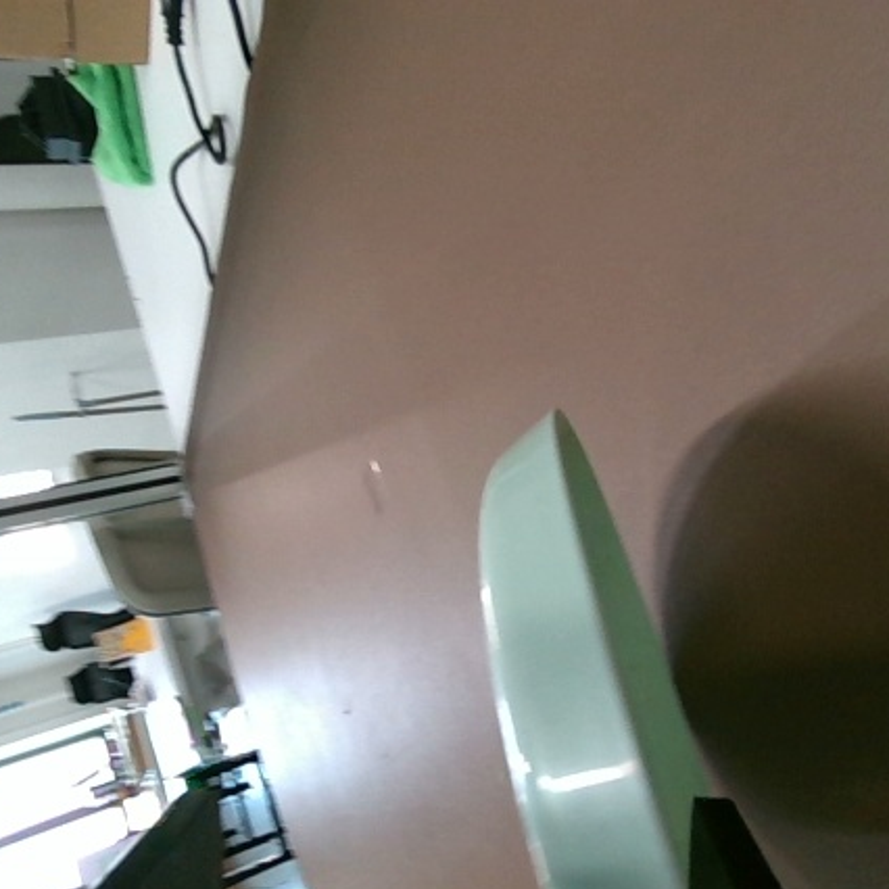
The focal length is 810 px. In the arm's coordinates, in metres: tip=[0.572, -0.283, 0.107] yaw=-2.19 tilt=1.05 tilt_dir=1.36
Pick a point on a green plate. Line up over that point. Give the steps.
Green plate: pixel (577, 731)
Where the gripper would land: (826, 637)
Error right in the picture ≈ 0.012 m, after correcting for the viewing angle (in raw pixels, the point is left of the landing spot)
Error up in the picture ≈ 0.021 m, after correcting for the viewing angle (in raw pixels, the point is below the landing spot)
Picture right, in the arm's axes = (cos(yaw), sin(yaw)) = (cos(-2.19), sin(-2.19)) = (-0.580, -0.814)
Picture up, in the arm's axes = (-sin(yaw), cos(yaw)) = (0.814, -0.580)
Move = error right * picture right + error up * picture up = 0.012 * (-0.580, -0.814) + 0.021 * (0.814, -0.580) = (0.010, -0.022) m
New position = tip + move = (0.572, -0.283) + (0.010, -0.022) = (0.582, -0.305) m
Distance to move = sqrt(0.010^2 + (-0.022)^2) = 0.024 m
Lined up before the move (within 0.02 m)? 0.024 >= 0.02, so no
